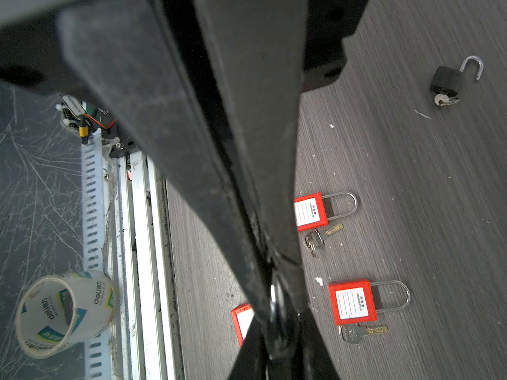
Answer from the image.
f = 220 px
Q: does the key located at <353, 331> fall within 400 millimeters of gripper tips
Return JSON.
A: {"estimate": true}
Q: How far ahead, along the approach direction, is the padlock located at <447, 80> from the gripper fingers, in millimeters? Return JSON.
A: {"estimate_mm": 243}
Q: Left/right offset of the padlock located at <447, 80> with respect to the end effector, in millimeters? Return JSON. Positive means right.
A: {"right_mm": 214}
